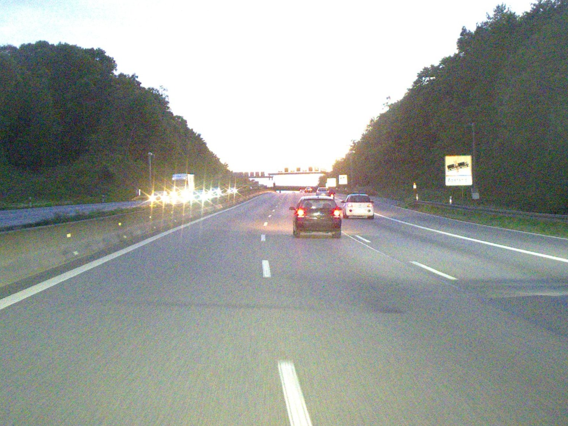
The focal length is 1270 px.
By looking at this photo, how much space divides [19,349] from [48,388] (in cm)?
257

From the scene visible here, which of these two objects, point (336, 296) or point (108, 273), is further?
point (108, 273)

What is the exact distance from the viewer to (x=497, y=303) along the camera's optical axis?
724 inches

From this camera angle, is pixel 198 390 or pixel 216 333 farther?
pixel 216 333

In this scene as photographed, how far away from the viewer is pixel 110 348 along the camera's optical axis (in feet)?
40.7

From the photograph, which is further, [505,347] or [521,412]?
[505,347]

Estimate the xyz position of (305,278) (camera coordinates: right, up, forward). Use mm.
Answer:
(398, -1182, 22959)

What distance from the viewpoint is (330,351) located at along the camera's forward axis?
40.7 ft

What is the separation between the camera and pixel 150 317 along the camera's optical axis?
50.8 ft

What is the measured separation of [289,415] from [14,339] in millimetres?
5179

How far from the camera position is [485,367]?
37.7 feet

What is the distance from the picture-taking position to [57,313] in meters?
15.9

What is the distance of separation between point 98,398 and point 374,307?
8.33 meters

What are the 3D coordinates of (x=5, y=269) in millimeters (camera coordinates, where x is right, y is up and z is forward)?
(-4424, -885, 20062)

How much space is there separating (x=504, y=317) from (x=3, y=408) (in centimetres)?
870

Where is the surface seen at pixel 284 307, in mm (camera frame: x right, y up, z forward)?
(12, -1276, 17185)

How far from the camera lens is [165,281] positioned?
71.3 ft

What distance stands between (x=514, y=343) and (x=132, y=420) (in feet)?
19.8

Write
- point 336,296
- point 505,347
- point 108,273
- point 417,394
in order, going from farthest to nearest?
point 108,273 > point 336,296 > point 505,347 > point 417,394

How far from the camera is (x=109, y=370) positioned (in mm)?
10948

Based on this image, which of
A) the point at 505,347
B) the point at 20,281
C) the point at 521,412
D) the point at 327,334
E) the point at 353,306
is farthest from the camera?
the point at 20,281

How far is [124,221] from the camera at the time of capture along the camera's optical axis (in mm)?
37436

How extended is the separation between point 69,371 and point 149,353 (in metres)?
1.39
